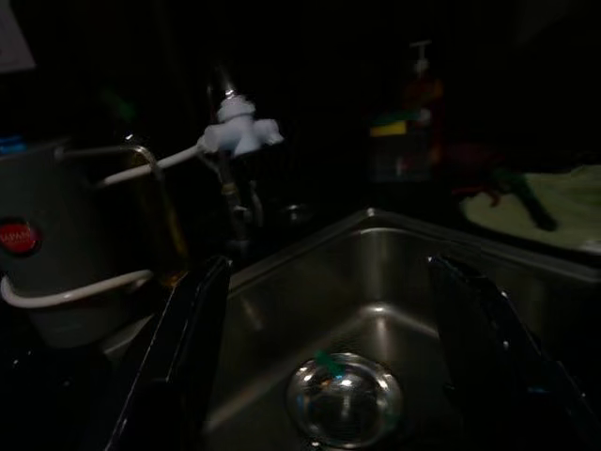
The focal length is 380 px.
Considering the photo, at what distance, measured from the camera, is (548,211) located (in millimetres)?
573

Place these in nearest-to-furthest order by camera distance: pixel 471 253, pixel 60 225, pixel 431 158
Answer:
1. pixel 60 225
2. pixel 471 253
3. pixel 431 158

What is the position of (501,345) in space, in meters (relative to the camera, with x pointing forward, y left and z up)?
(0.071, -0.037, -0.023)

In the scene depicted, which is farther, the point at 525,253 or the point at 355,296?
the point at 355,296

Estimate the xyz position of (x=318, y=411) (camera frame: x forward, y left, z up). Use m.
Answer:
(0.548, -0.026, -0.271)

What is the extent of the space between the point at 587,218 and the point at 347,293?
1.271 feet

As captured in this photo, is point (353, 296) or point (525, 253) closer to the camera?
point (525, 253)

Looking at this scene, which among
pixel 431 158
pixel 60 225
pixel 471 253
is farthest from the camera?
pixel 431 158

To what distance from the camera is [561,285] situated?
0.475 meters

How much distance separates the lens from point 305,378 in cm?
57.2

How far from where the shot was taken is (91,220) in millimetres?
452

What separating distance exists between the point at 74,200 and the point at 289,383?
0.374 m

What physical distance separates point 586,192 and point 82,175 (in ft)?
2.404

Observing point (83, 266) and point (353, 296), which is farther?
point (353, 296)

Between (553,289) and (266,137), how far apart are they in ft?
1.334

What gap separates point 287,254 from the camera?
64.0 centimetres

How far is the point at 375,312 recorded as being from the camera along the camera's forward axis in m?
0.717

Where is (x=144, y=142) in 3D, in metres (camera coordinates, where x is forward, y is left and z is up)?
(0.496, 0.202, 0.104)

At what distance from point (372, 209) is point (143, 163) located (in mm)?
416

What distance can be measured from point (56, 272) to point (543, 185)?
73.6 centimetres

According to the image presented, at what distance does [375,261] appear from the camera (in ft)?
2.262

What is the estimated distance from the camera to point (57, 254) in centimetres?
42.3

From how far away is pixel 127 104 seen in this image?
0.484 metres
